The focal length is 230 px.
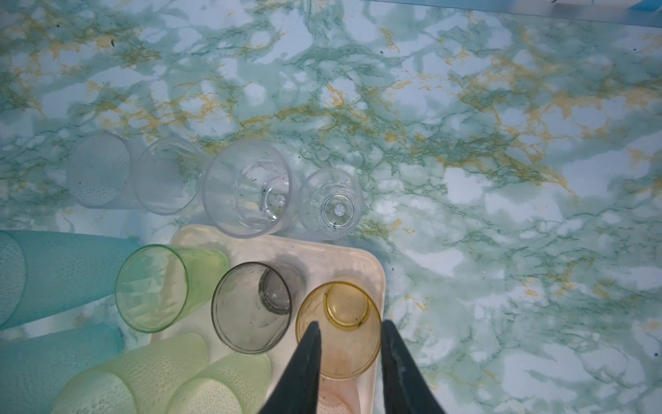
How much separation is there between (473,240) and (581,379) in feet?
0.56

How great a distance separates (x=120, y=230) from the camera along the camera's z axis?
313 millimetres

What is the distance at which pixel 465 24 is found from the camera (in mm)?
301

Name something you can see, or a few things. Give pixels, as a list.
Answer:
- amber glass (338, 329)
- grey glass (250, 308)

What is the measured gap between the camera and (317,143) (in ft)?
0.98

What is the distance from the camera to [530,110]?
0.28m

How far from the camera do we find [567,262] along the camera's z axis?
0.847 feet

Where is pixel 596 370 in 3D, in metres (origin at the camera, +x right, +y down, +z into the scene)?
(0.260, 0.168, 0.244)

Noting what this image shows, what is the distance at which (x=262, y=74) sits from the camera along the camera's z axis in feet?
1.04

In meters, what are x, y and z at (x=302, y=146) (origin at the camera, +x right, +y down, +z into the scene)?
(-0.060, -0.066, 0.301)

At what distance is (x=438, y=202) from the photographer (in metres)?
0.28

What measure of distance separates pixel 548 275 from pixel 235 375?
0.33 m

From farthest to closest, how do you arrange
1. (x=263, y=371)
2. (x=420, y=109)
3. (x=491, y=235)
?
(x=420, y=109)
(x=491, y=235)
(x=263, y=371)

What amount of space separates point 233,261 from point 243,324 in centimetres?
8.4

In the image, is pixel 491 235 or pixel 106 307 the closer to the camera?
pixel 491 235

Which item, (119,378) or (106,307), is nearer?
(119,378)

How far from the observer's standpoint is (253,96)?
12.40 inches

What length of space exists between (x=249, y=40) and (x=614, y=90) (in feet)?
1.53
